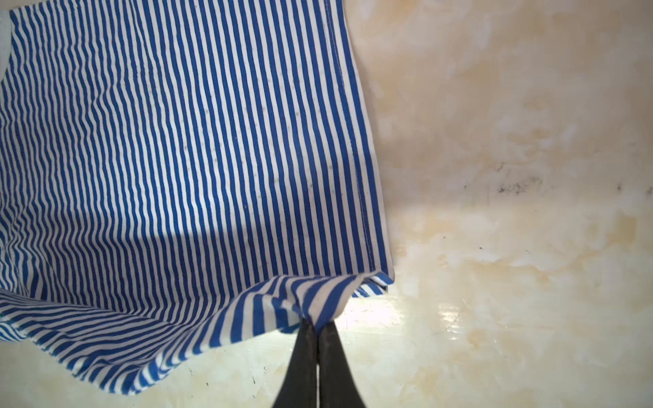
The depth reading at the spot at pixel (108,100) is 0.228 metres.
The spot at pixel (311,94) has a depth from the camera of 0.184 metres.
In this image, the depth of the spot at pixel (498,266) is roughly 0.161 metres.
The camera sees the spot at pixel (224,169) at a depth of 0.203 metres.
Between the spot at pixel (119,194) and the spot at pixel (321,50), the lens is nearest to the spot at pixel (321,50).
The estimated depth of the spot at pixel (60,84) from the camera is 0.242 metres.
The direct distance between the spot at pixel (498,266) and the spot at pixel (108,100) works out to 0.369 metres.
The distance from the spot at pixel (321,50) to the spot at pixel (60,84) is 0.283 metres.
